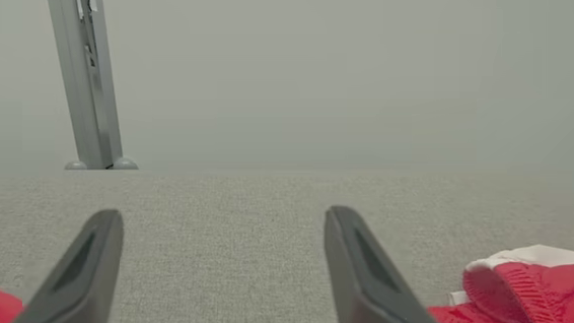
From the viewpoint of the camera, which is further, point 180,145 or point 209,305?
point 180,145

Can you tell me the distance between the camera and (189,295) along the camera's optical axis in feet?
0.983

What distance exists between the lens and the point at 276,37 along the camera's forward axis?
695mm

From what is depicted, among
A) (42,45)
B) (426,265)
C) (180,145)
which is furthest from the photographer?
(180,145)

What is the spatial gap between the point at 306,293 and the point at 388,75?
18.66 inches

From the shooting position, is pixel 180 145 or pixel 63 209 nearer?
pixel 63 209

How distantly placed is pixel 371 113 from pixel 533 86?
21.5 centimetres

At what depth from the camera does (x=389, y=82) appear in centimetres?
72.6

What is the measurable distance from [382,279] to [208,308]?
22.2cm

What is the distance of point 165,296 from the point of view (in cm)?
29.6

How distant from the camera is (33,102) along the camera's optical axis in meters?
0.712

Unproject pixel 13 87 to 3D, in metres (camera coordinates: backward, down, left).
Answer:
(-0.701, -0.111, 0.406)

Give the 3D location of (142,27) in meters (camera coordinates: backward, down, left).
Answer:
(-0.685, -0.186, 0.202)

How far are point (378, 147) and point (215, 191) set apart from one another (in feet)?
1.285

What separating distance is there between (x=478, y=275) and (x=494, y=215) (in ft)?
0.523

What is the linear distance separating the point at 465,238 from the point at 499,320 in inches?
4.76

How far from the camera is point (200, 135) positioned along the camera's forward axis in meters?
0.760

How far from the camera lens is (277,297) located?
1.003 ft

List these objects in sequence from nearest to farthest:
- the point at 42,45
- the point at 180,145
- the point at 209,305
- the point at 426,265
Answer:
the point at 209,305
the point at 426,265
the point at 42,45
the point at 180,145

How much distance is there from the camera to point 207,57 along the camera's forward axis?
70.5 cm

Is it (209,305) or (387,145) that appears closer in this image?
(209,305)

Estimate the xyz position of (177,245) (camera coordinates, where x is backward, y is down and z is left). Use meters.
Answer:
(-0.347, 0.059, 0.078)

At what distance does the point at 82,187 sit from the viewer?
43.0cm
